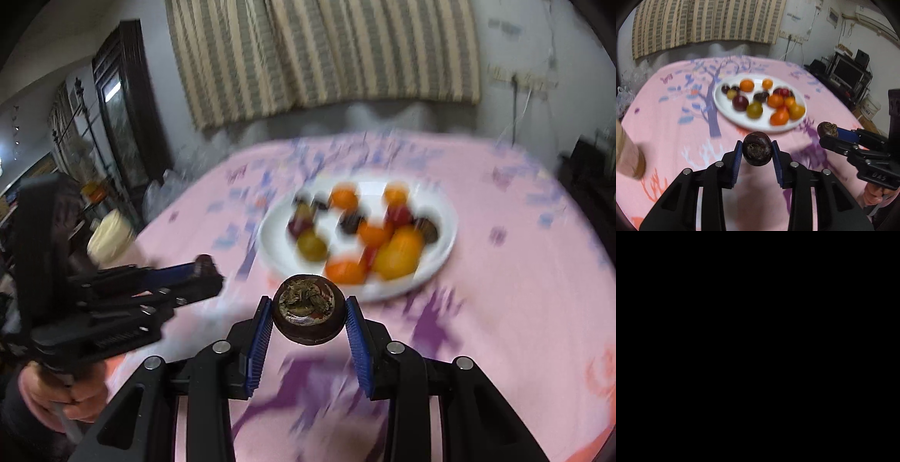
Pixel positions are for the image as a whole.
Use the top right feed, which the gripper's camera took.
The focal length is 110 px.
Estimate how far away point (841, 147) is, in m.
0.09
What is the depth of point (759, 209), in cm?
12.5
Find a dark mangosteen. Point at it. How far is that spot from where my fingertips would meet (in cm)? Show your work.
Where the fingertips would meet: pixel (756, 145), depth ≈ 13.1 cm
Dark mangosteen: pixel (757, 151), depth ≈ 10.9 cm
Ahead = object depth - fingertip depth = 10.9 - 13.1 = -2.2 cm
Right of the fingertips ≈ 0.1 cm
Down from the fingertips ≈ 0.0 cm
Straight-line distance = √(ahead² + right² + down²) = √((-2.2)² + 0.1² + 0.0²) = 2.2 cm
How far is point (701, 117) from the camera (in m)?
0.23
